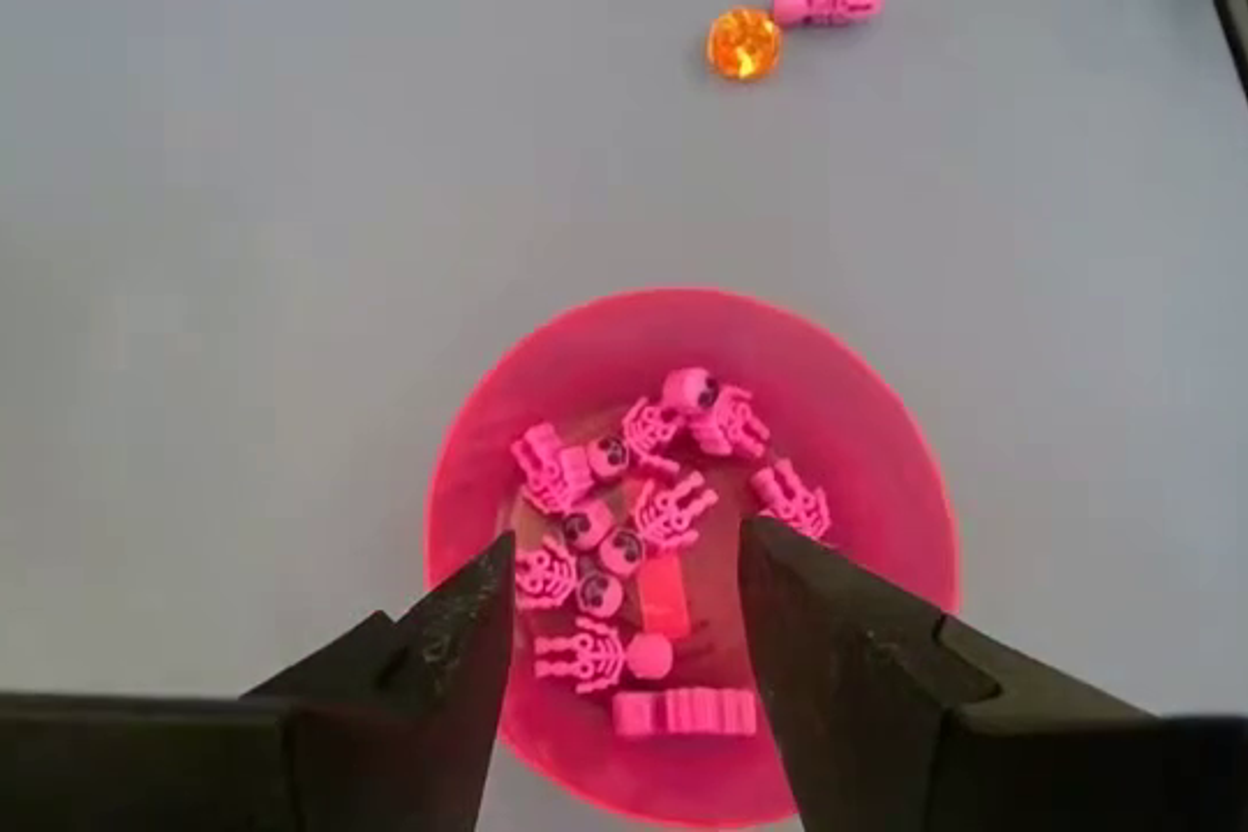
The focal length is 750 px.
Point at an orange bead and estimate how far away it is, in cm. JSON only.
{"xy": [747, 68], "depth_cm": 24.9}
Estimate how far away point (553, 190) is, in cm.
24.0
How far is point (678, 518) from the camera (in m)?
0.199
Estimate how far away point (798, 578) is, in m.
0.083
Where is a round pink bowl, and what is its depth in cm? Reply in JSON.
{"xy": [592, 361], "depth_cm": 19.6}
